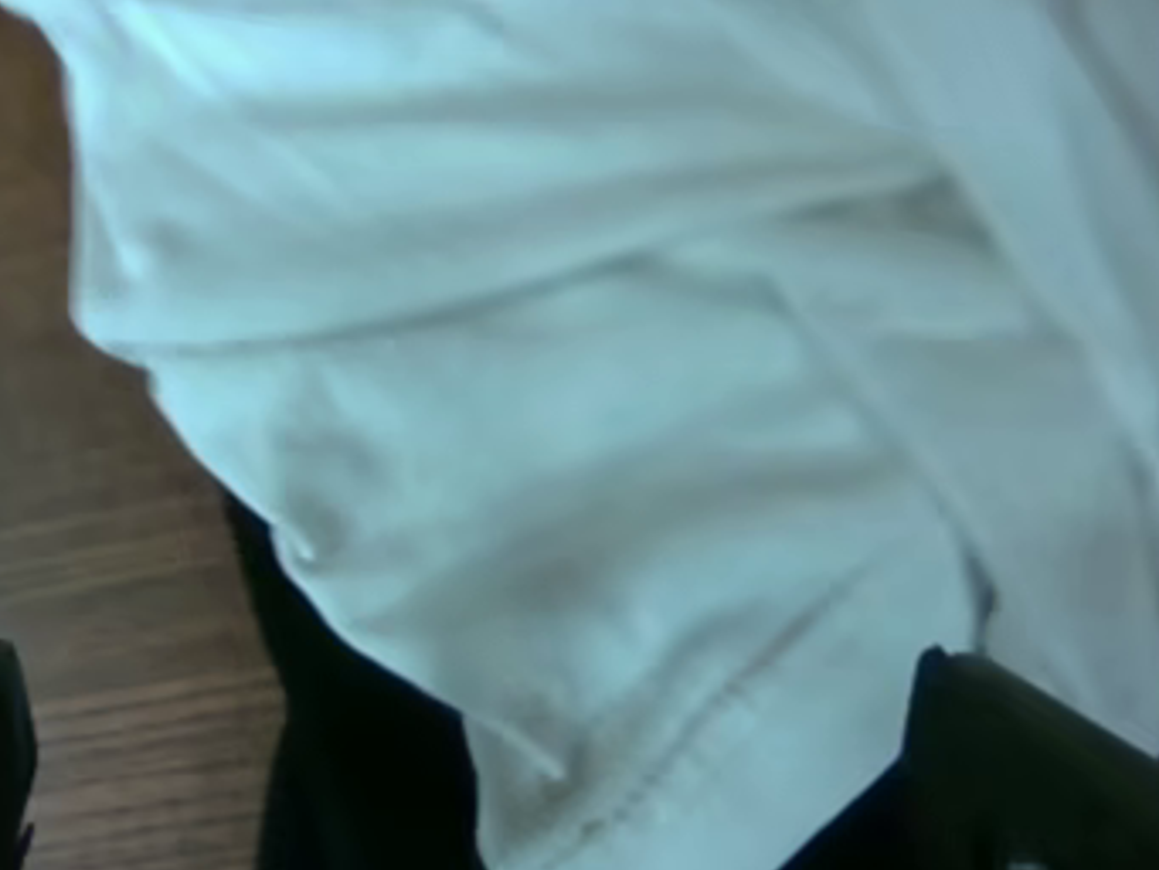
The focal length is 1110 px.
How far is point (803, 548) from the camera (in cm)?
15.0
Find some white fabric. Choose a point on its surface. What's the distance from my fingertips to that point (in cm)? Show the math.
Where the fingertips would meet: at (490, 699), depth ≈ 9.5 cm
White fabric: at (545, 276), depth ≈ 15.8 cm
Ahead = object depth − fingertip depth = 15.8 − 9.5 = 6.3 cm
Right of the fingertips ≈ 0.8 cm
Down from the fingertips ≈ -3.7 cm
Straight-line distance = √(ahead² + right² + down²) = √(6.3² + 0.8² + (-3.7)²) = 7.3 cm
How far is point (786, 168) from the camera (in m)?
0.16
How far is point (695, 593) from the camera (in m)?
0.15
